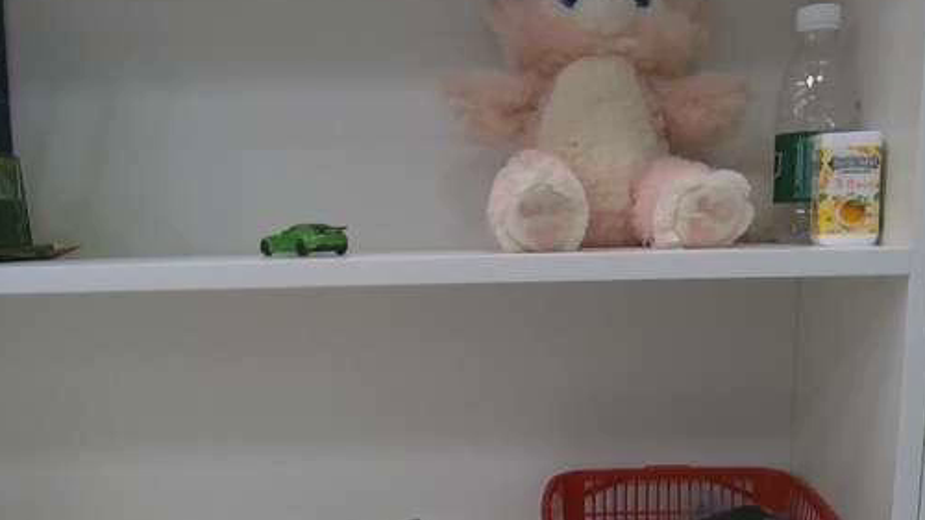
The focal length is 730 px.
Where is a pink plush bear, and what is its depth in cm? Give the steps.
Pixel: (600, 24)
Endpoints: (454, 101), (740, 79)
Apparent size = √((740 − 454)² + (101 − 79)²) = 287 px
Physical size ≈ 23.1 cm
Depth = focal length × physical size ÷ apparent size = 730 × 23.1 ÷ 287 = 58.8 cm
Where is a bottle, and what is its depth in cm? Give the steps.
Pixel: (818, 102)
Endpoints: (778, 121), (855, 125)
Apparent size = √((855 − 778)² + (125 − 121)²) = 77 px
Physical size ≈ 5.7 cm
Depth = focal length × physical size ÷ apparent size = 730 × 5.7 ÷ 77 = 54.0 cm
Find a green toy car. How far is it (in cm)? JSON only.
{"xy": [300, 237], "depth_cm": 54.6}
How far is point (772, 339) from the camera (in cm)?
72.9
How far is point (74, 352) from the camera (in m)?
0.746
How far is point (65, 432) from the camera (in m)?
0.762
